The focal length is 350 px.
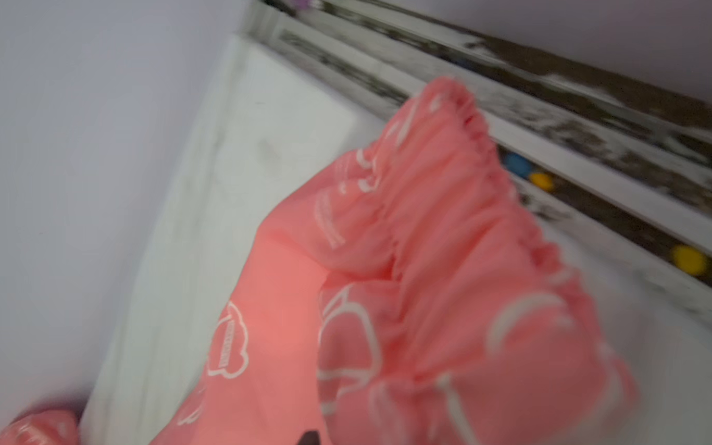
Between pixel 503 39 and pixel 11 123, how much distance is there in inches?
16.17

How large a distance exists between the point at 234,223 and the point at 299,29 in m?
0.158

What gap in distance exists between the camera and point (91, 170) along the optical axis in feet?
1.245

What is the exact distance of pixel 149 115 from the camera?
382mm

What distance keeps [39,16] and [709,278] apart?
0.465 m

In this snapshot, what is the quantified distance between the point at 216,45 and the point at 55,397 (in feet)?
1.508

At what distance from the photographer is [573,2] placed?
0.471 feet

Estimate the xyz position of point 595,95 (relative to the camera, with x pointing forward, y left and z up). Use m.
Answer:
(0.157, -0.109, 0.053)

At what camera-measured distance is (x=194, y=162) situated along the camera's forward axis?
373 mm

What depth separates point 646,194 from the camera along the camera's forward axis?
12.6 cm

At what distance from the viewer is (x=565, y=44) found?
6.42 inches

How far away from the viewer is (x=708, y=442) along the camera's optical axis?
0.088 metres

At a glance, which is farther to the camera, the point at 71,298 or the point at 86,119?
the point at 71,298

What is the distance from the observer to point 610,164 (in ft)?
0.463

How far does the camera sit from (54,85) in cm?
34.2

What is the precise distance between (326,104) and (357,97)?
23mm

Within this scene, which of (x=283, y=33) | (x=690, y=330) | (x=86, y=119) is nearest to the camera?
(x=690, y=330)

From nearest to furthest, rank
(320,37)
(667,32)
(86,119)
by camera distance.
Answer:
(667,32) < (320,37) < (86,119)

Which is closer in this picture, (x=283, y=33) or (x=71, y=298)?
(x=283, y=33)

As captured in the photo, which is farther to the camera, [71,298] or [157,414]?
[71,298]

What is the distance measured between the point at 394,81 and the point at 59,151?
0.338 m

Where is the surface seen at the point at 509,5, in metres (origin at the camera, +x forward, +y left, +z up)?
(0.171, -0.074, 0.096)

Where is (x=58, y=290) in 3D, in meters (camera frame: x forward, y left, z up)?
(0.409, 0.332, -0.073)
